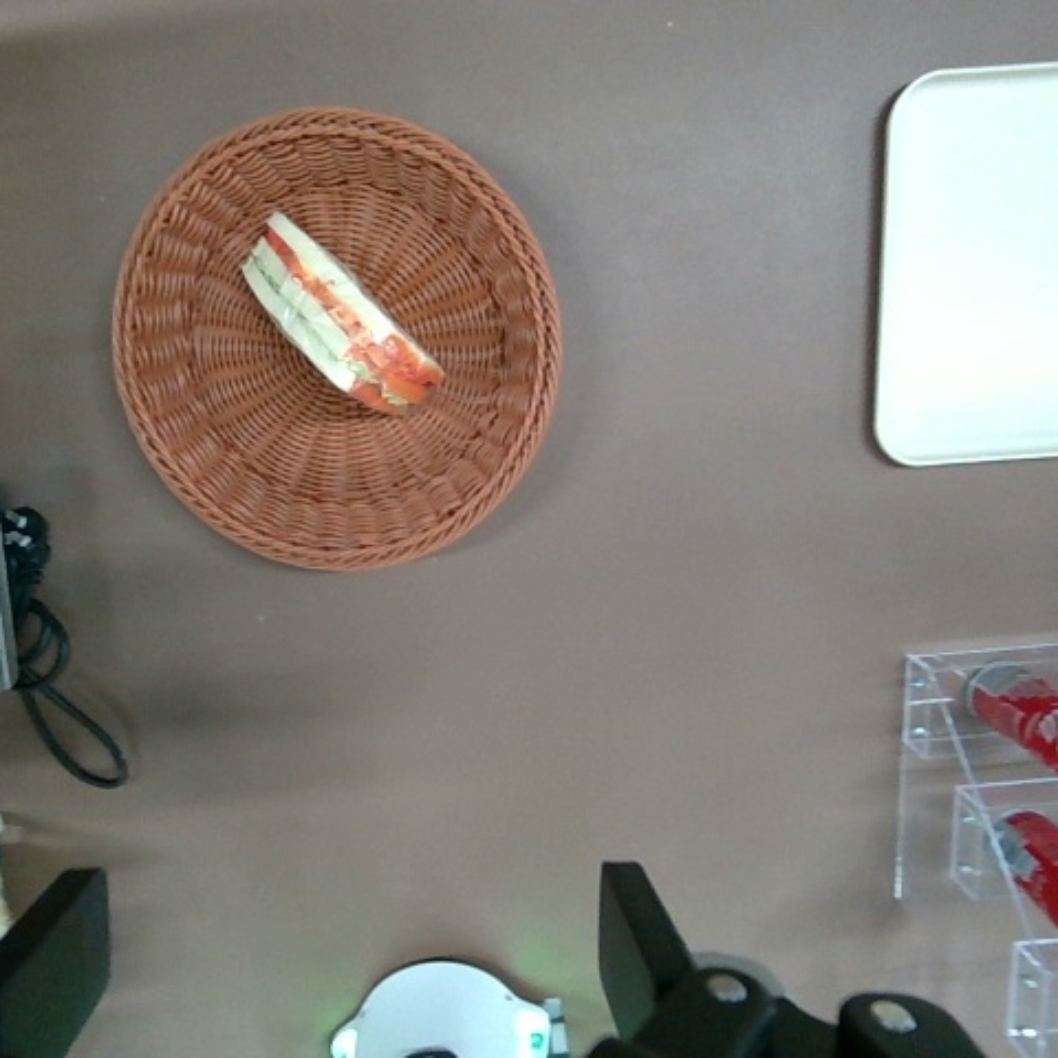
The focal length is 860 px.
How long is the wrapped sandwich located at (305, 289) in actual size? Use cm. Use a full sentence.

End to end, the wrapped sandwich located at (305, 289) spans about 14.7cm.

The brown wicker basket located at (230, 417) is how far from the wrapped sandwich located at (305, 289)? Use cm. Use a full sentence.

In the real scene, the wrapped sandwich located at (305, 289) and the brown wicker basket located at (230, 417) are separated by 12.0cm, point to point.

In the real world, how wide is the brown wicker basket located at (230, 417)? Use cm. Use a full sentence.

To fit around the brown wicker basket located at (230, 417), the fingers should spread 29.2cm.

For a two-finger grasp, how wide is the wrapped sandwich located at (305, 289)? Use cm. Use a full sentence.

The physical width of the wrapped sandwich located at (305, 289) comes out to 5.3cm.

